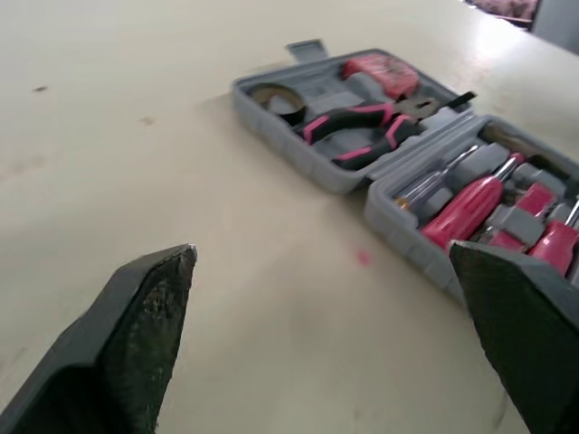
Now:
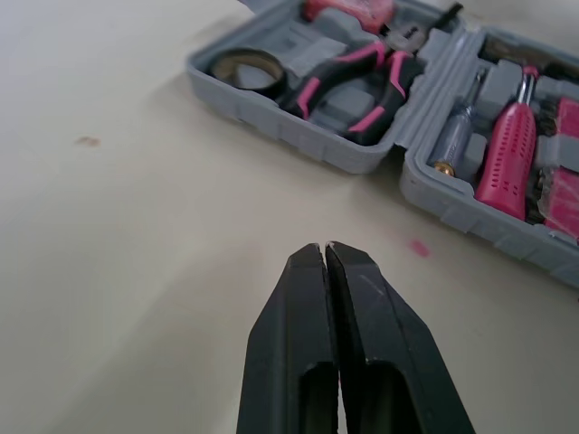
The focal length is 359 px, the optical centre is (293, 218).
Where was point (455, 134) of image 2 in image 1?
[424, 183]
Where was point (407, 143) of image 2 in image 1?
[377, 177]
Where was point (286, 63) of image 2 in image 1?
[309, 102]
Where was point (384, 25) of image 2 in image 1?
[402, 95]
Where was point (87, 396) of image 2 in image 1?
[90, 271]
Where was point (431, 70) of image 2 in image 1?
[425, 134]
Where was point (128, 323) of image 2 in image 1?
[132, 238]
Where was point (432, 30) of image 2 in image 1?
[444, 107]
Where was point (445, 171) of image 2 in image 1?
[403, 205]
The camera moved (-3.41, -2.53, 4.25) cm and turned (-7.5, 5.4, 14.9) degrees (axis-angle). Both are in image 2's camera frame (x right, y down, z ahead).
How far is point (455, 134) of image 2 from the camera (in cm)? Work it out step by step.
Match in image 1: (424, 183)
Lens distortion: small
With the camera's turn undone = (424, 183) rotated by (7.5, -5.4, -14.9) degrees = (371, 108)
Shift in x = 371 − 455 = -84 px
Pixels from centre = 371 − 293 = 78 px
Depth = (focal length × move right − pixels from centre × move ahead) / shift = (359 × (-3.41) − 78 × 4.25) / (-84) = (-1224.19 − 331.5) / (-84) = -1555.69 / (-84) = 18.5 cm
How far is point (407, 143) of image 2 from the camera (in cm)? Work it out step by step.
Match in image 1: (377, 177)
Lens distortion: small
With the camera's turn undone = (377, 177) rotated by (7.5, -5.4, -14.9) degrees = (325, 114)
Shift in x = 325 − 407 = -82 px
Pixels from centre = 325 − 293 = 32 px
Depth = (focal length × move right − pixels from centre × move ahead) / shift = (359 × (-3.41) − 32 × 4.25) / (-82) = (-1224.19 − 136) / (-82) = -1360.19 / (-82) = 16.6 cm
